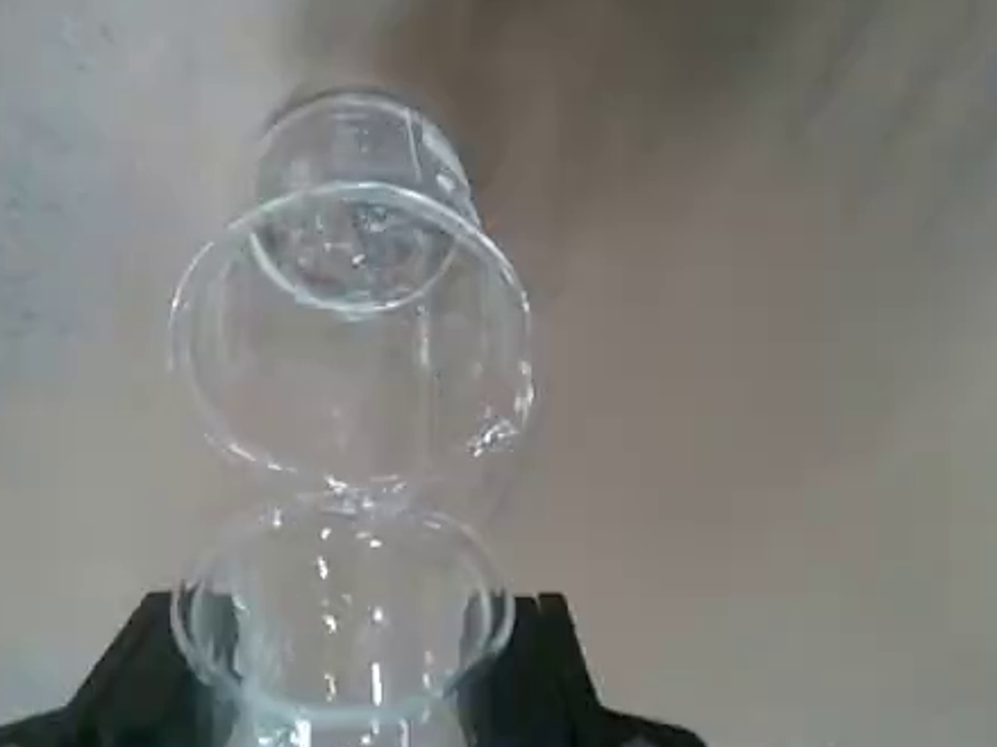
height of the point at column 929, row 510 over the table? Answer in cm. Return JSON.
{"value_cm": 0.0}

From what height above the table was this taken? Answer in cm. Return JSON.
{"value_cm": 26.1}

